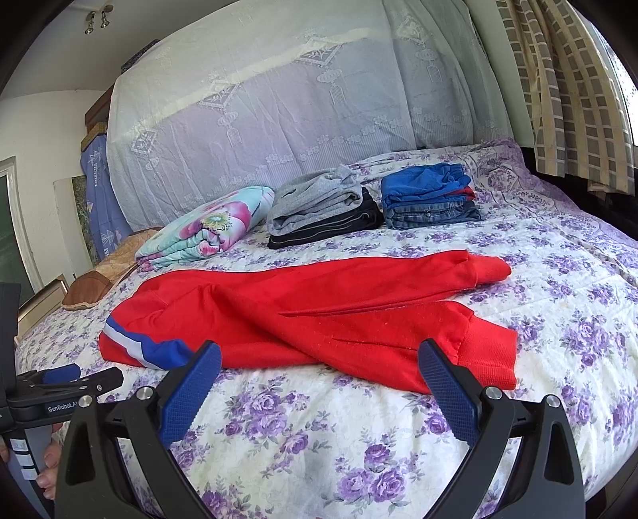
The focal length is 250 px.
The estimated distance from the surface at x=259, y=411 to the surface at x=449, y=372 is 165 mm.
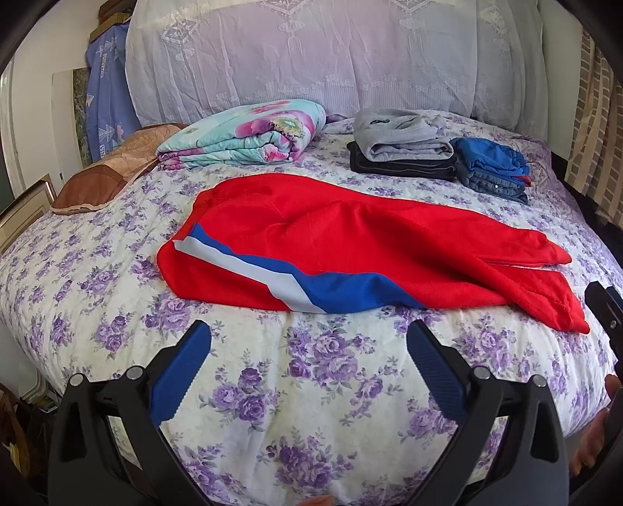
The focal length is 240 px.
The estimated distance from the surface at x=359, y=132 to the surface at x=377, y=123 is 48 mm.
